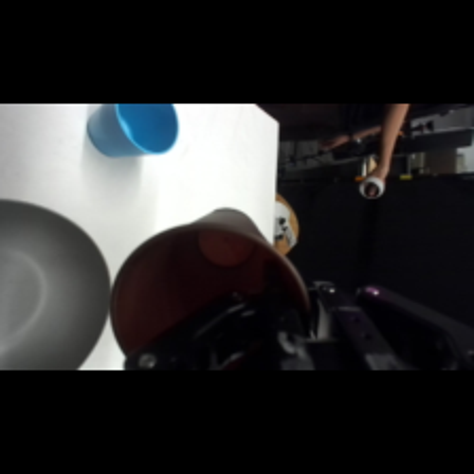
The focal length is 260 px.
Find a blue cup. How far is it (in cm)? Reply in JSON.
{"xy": [117, 130], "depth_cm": 26.0}
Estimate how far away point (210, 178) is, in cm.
46.6
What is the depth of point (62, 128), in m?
0.281
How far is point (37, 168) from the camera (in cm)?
26.4
